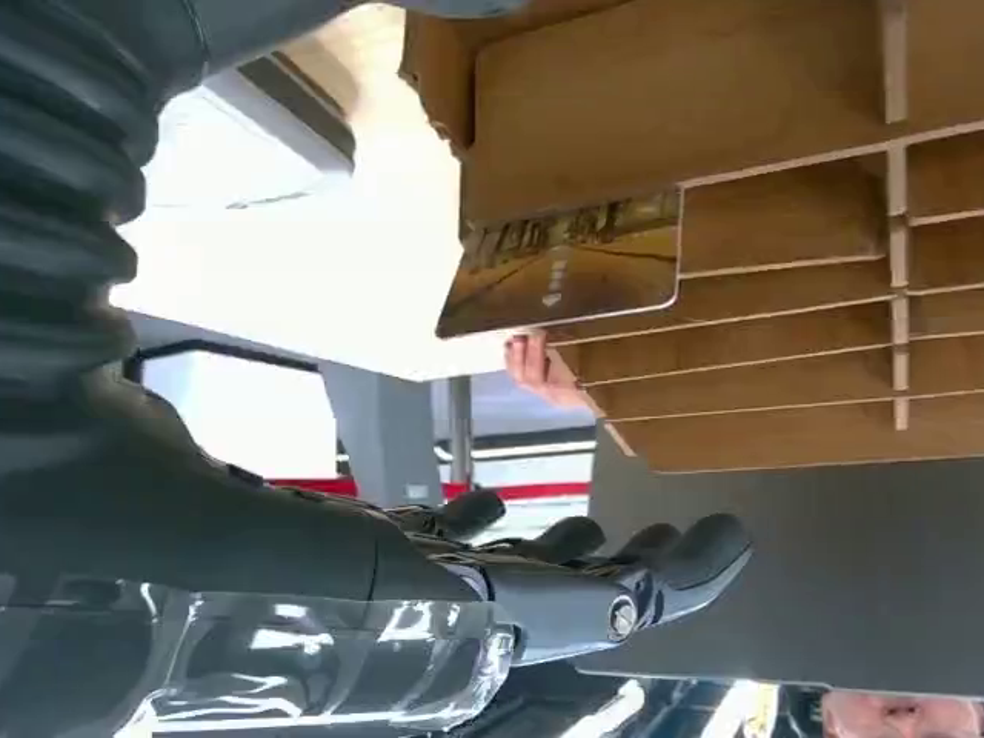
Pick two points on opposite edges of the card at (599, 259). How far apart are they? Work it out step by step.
Real size ≈ 5.2 cm
Opposite edges: (454, 284), (678, 246)
Apparent size = √((678 − 454)² + (284 − 246)²) = 227 px
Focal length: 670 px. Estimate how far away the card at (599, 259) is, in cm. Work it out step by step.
Distance = focal length × real size / apparent size = 670 × 5.2 / 227 = 15.3 cm
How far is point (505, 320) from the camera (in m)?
0.141
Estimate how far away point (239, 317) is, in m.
0.496
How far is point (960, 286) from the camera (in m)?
0.168
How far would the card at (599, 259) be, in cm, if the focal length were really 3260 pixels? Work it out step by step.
Distance = focal length × real size / apparent size = 3260 × 5.2 / 227 = 74.7 cm
